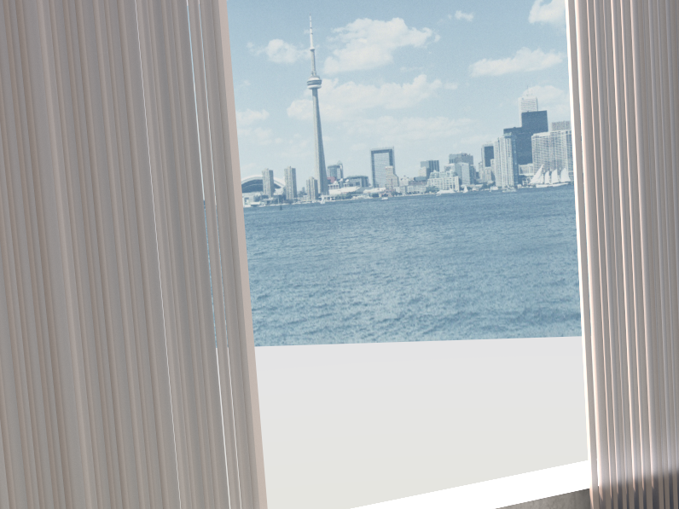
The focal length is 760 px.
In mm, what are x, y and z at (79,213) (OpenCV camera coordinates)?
(-571, -90, 1643)

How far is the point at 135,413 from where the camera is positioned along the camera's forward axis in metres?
1.68

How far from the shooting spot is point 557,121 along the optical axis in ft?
97.0

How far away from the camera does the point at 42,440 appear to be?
1632mm

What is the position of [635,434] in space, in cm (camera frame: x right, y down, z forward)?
(83, 50, 215)

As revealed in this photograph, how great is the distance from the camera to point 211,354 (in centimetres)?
176

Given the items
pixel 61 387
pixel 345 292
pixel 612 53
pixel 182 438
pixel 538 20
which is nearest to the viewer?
pixel 61 387

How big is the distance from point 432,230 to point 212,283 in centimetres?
2934

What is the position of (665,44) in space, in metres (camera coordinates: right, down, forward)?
(0.90, -0.58, 2.12)

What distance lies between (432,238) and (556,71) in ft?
26.2

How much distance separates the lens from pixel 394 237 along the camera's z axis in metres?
31.1

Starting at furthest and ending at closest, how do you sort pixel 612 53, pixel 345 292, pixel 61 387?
pixel 345 292, pixel 612 53, pixel 61 387

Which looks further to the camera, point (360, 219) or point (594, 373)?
point (360, 219)

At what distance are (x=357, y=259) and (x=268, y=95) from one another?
307 inches

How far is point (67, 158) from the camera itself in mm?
1612

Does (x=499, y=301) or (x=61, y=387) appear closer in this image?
(x=61, y=387)

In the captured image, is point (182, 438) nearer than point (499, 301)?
Yes

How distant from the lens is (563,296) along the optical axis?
3007 cm

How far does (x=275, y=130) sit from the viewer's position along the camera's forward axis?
31.6 m

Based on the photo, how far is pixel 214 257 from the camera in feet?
5.66

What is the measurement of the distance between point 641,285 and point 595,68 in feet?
1.99

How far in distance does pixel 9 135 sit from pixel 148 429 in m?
0.71

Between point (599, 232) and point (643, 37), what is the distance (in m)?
0.54
